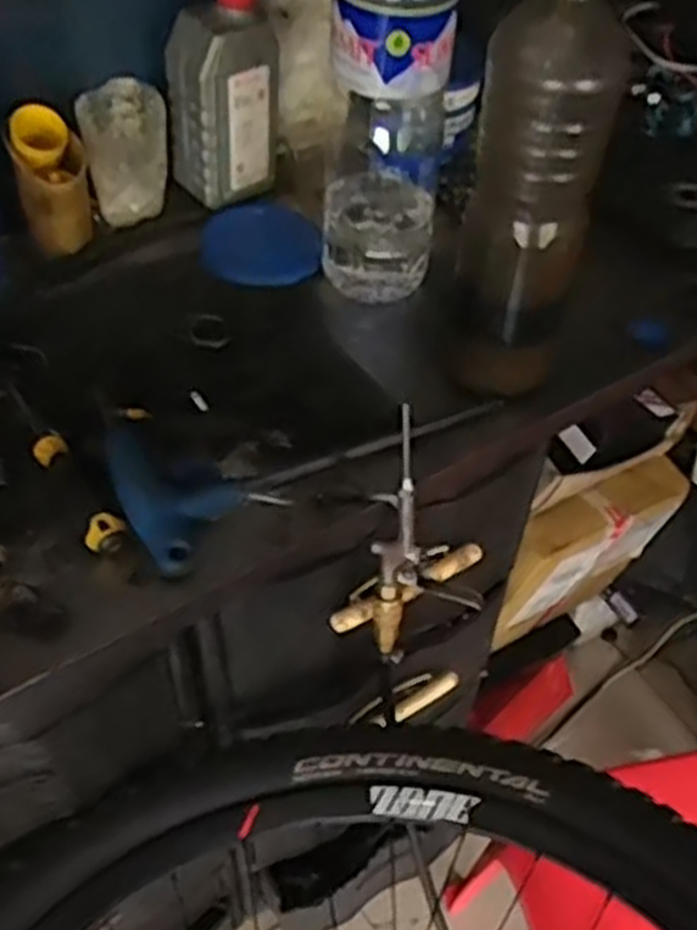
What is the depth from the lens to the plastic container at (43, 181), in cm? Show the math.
Edge pixels: (32, 102), (70, 256)
Real size across the line of sight ~ 12.6 cm
Size in the image = sqrt((70 - 32)**2 + (256 - 102)**2) = 159 px
Focal length ~ 950 px
Distance from the camera = focal length * real size / size in the image = 950 * 12.6 / 159 = 75.3 cm
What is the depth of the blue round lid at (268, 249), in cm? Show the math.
Edge pixels: (200, 244), (322, 244)
Real size across the line of sight ~ 10.7 cm
Size in the image = 322 - 200 = 122 px
Distance from the camera = focal length * real size / size in the image = 950 * 10.7 / 122 = 83.3 cm
